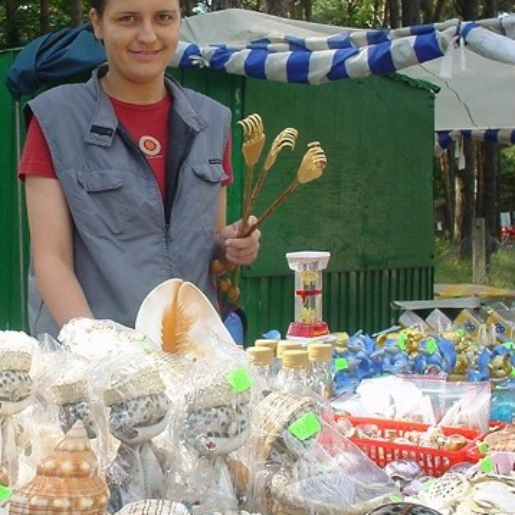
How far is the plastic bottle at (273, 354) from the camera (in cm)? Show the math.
Edges: (272, 339), (273, 373)
True size ~ 6.5 cm
Apparent size = sqrt((273 - 272)**2 + (373 - 339)**2) = 34 px
Focal length ~ 970 px
Distance from the camera = focal length * true size / apparent size = 970 * 6.5 / 34 = 185.4 cm
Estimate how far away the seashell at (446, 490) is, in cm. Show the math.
Edges: (461, 473), (432, 508)
True size ~ 7.4 cm
Apparent size = sqrt((461 - 432)**2 + (508 - 473)**2) = 45 px
Distance from the camera = focal length * true size / apparent size = 970 * 7.4 / 45 = 159.5 cm
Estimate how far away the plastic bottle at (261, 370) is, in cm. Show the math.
Edges: (255, 346), (270, 392)
True size ~ 8.3 cm
Apparent size = sqrt((270 - 255)**2 + (392 - 346)**2) = 48 px
Distance from the camera = focal length * true size / apparent size = 970 * 8.3 / 48 = 167.7 cm
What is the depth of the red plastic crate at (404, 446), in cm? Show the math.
Edges: (335, 418), (483, 436)
True size ~ 29.1 cm
Apparent size = sqrt((483 - 335)**2 + (436 - 418)**2) = 149 px
Distance from the camera = focal length * true size / apparent size = 970 * 29.1 / 149 = 189.4 cm
